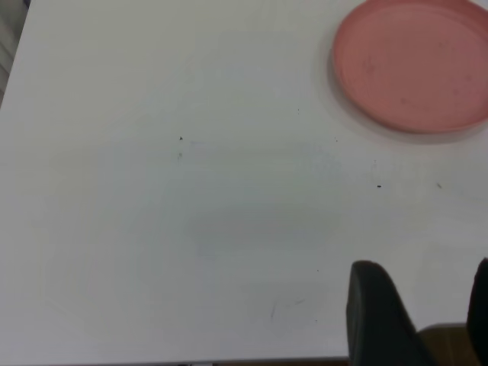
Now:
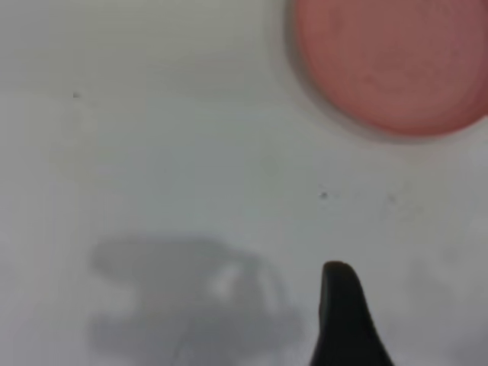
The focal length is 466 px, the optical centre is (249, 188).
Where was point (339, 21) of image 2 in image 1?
[369, 65]
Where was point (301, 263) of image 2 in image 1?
[368, 241]
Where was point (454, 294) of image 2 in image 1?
out of view
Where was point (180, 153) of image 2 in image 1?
[258, 168]
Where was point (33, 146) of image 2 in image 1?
[151, 174]
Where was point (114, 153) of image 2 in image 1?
[209, 173]
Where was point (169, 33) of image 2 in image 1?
[242, 90]
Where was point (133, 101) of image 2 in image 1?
[220, 136]
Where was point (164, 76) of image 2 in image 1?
[241, 118]
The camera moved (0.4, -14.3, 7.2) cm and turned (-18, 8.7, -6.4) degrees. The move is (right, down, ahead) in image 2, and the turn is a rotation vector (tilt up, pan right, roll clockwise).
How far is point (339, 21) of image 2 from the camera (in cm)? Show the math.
Same point in image 1: (369, 65)
Lens distortion: small
With the camera's turn undone = (369, 65) rotated by (18, -8.7, 6.4) degrees = (330, -92)
Parallax in y = -92 − 21 = -113 px
Pixels from centre = -92 − 188 = -280 px
Depth = (focal length × move down − pixels from centre × move ahead) ÷ parallax = (466 × (-14.3) − (-280) × 7.2) ÷ (-113) = (-6663.8 − (-2016)) ÷ (-113) = -4647.8 ÷ (-113) = 41.1 cm
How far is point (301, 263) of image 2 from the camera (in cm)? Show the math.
Same point in image 1: (368, 241)
Lens distortion: small
With the camera's turn undone = (368, 241) rotated by (18, -8.7, 6.4) degrees = (297, 103)
Parallax in y = 103 − 263 = -160 px
Pixels from centre = 103 − 188 = -85 px
Depth = (focal length × move down − pixels from centre × move ahead) ÷ parallax = (466 × (-14.3) − (-85) × 7.2) ÷ (-160) = (-6663.8 − (-612)) ÷ (-160) = -6051.8 ÷ (-160) = 37.8 cm
